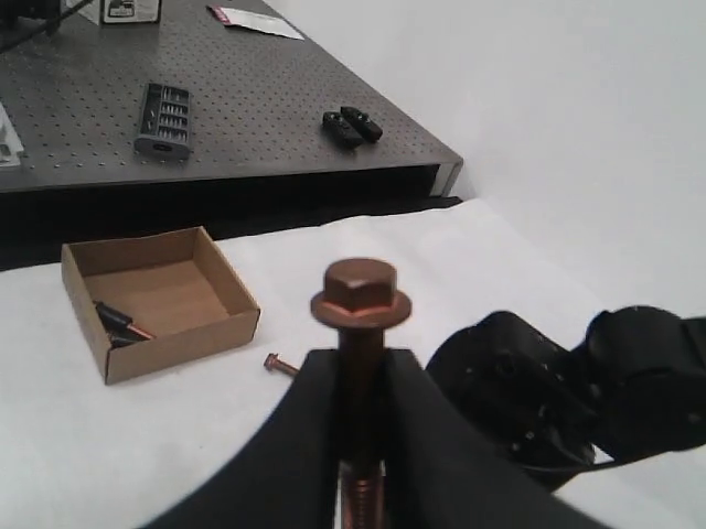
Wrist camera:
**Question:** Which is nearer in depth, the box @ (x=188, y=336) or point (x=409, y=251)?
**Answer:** The box @ (x=188, y=336).

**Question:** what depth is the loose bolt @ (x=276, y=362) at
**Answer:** Roughly 0.565m.

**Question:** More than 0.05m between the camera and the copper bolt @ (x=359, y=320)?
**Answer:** Yep.

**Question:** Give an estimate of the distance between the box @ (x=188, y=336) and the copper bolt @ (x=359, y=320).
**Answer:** Roughly 0.456m.

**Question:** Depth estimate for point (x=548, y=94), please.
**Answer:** Roughly 0.900m.

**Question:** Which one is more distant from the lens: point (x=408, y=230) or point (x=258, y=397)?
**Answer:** Point (x=408, y=230).

